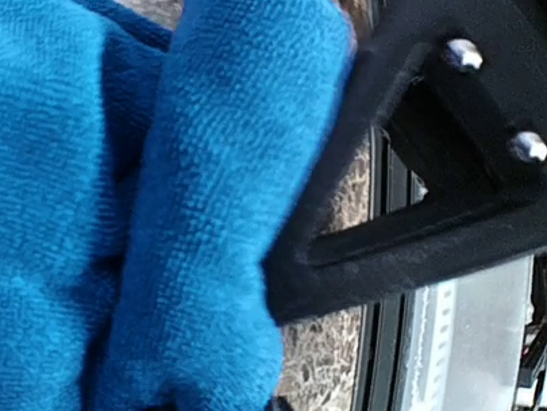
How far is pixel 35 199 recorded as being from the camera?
0.262ft

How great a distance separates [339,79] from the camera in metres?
0.084

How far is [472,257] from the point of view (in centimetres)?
8.7

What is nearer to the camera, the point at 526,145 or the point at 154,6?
the point at 526,145

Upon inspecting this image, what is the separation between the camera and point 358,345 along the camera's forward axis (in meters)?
0.195

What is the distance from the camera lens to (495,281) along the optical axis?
0.390 meters

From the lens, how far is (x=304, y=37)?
0.076 metres

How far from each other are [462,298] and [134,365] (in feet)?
0.907

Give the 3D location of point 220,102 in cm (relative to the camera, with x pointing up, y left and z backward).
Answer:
(1.7, 0.9, -7.6)

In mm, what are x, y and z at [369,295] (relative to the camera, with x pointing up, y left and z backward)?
(-18, -20, -93)

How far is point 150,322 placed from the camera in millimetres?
78

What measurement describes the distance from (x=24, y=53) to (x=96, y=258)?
1.73 inches

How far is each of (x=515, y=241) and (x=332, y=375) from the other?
114 millimetres

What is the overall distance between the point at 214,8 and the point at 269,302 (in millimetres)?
58

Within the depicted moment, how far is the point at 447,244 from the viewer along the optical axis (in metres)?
0.088

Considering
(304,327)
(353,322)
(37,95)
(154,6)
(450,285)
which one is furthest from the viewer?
(450,285)

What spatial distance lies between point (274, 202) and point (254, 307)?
2.0 centimetres

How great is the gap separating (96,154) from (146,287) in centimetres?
2.8

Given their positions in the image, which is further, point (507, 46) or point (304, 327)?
point (304, 327)

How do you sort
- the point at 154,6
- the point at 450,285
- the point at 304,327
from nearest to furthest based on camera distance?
the point at 154,6
the point at 304,327
the point at 450,285

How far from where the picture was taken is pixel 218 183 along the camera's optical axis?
3.05 inches

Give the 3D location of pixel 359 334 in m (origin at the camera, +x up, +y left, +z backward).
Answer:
(-0.056, -0.038, -0.194)

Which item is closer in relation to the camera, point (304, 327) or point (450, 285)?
point (304, 327)
